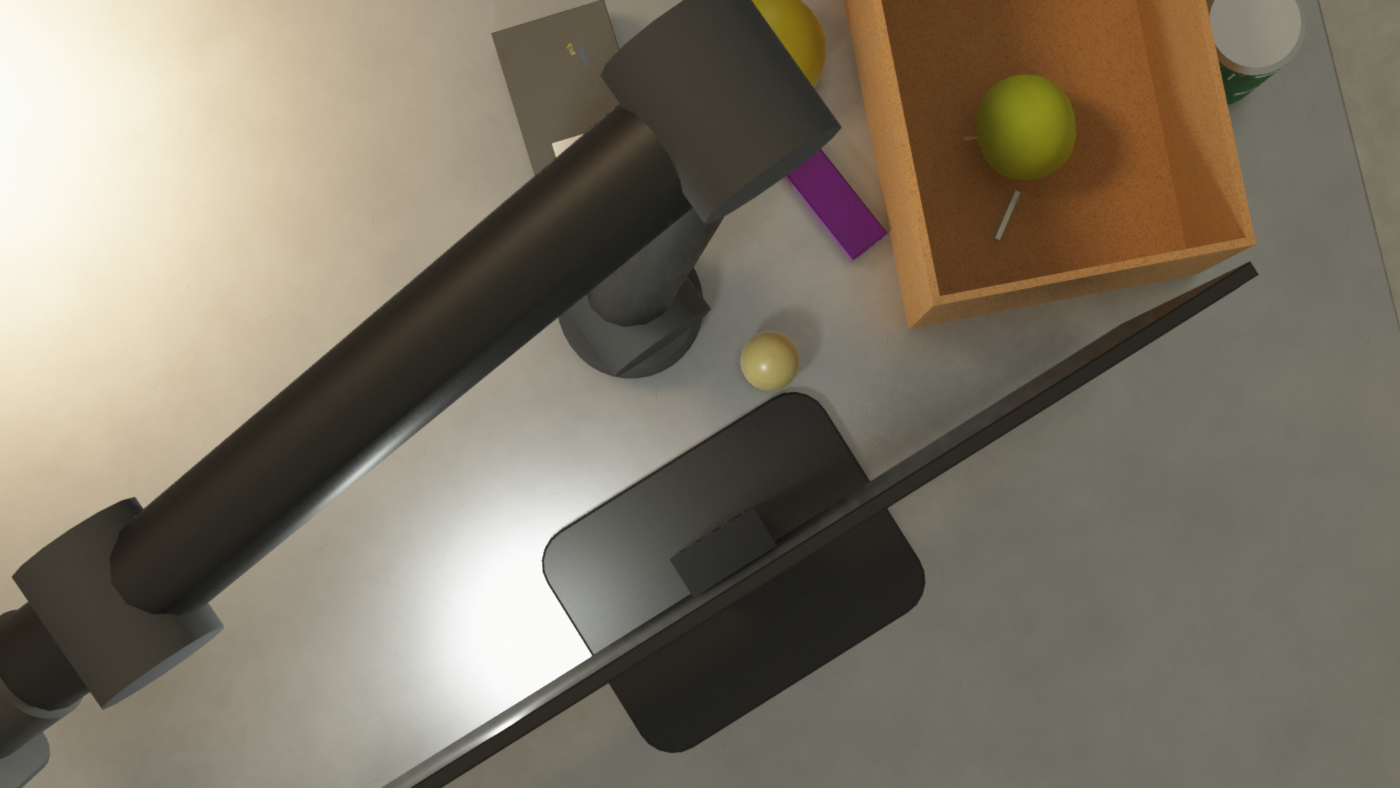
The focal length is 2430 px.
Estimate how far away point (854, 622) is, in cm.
162.0
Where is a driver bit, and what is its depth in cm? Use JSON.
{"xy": [1007, 215], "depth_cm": 163.7}
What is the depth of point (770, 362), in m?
1.600
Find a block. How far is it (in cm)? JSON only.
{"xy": [836, 206], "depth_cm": 162.6}
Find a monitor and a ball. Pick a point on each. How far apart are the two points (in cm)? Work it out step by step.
Monitor: at (790, 613), depth ≈ 162.1 cm
Ball: at (770, 360), depth ≈ 160.0 cm
Difference in the image plane ≈ 16.9 cm
Depth difference = 162.1 − 160.0 = 2.1 cm
Total distance = √(difference in the image plane² + depth difference²) = √(16.9² + 2.1²) = 17.0 cm
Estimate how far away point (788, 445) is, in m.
1.627
